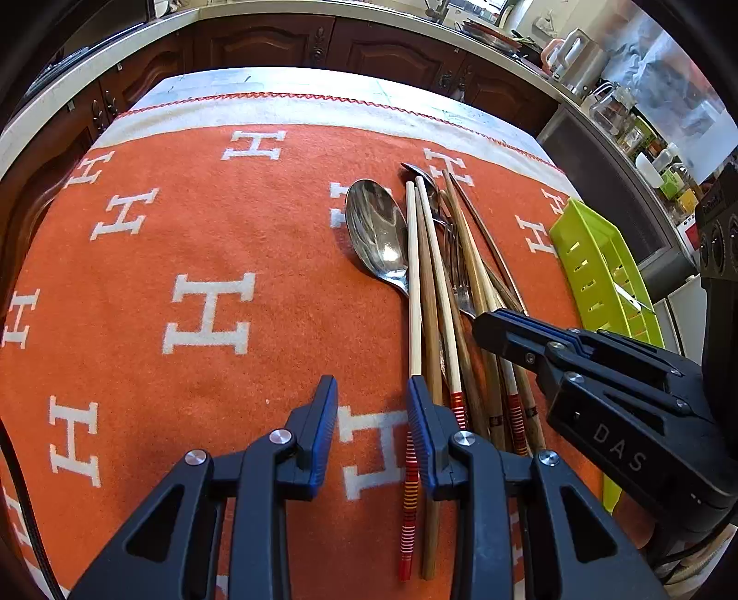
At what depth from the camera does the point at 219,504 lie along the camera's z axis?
6.2 cm

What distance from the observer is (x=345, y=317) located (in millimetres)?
146

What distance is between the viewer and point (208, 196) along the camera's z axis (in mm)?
155

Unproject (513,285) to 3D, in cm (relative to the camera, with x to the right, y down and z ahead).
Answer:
(10.5, -2.0, 18.6)

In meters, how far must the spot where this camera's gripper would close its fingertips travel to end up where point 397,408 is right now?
0.019

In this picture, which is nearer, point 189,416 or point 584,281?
point 189,416

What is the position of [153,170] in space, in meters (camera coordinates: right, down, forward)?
(-0.167, -0.112, 0.153)

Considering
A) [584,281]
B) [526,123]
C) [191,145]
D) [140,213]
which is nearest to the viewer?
[140,213]

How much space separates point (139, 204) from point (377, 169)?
182 millimetres

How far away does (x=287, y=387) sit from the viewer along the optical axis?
0.124m

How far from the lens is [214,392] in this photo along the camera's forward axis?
0.113 m

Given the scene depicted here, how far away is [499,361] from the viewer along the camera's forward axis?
0.492 feet

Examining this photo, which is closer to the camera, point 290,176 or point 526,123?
point 290,176

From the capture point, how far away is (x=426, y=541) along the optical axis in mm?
103

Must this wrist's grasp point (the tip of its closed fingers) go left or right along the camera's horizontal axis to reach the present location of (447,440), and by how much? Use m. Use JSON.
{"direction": "right", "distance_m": 0.025}

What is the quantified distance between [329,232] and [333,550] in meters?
0.172

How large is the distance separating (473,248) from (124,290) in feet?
0.711

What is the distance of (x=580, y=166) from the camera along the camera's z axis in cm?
57.9

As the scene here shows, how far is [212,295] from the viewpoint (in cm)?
13.1

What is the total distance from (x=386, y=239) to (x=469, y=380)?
9.0cm

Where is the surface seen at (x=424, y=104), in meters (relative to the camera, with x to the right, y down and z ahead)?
(0.079, -0.289, 0.310)

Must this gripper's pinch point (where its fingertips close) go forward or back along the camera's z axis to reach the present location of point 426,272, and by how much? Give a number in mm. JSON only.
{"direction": "forward", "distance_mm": 26}

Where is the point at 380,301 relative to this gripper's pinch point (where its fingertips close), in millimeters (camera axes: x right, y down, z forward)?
(8, -41, 25)

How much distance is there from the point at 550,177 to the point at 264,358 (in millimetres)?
436

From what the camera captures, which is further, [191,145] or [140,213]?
[191,145]

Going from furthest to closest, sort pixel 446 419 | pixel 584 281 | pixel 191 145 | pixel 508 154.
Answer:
1. pixel 508 154
2. pixel 584 281
3. pixel 191 145
4. pixel 446 419

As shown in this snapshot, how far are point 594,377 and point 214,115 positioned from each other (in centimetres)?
33.6
